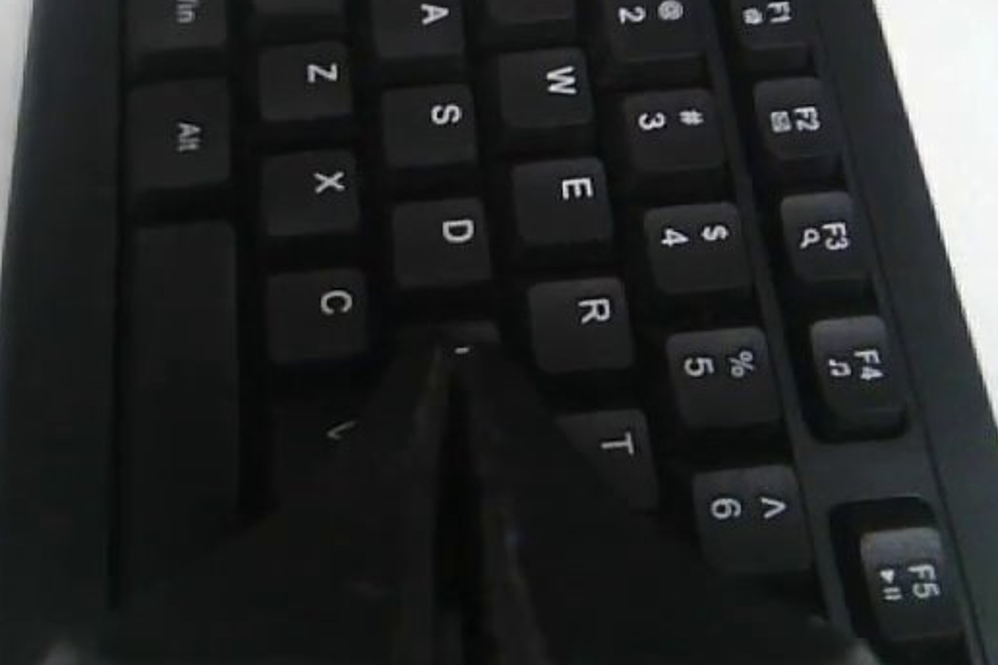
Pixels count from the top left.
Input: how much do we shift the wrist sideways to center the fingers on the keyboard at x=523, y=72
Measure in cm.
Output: 1.2 right
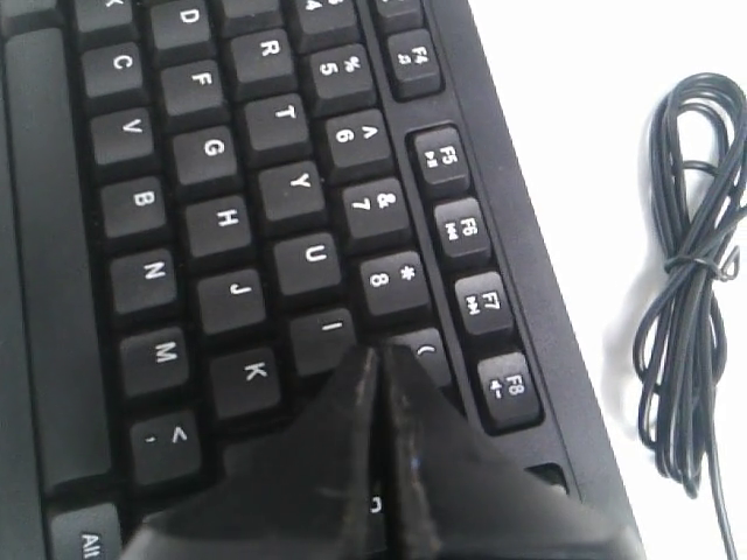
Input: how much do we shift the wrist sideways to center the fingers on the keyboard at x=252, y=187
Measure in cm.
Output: 3.1 left
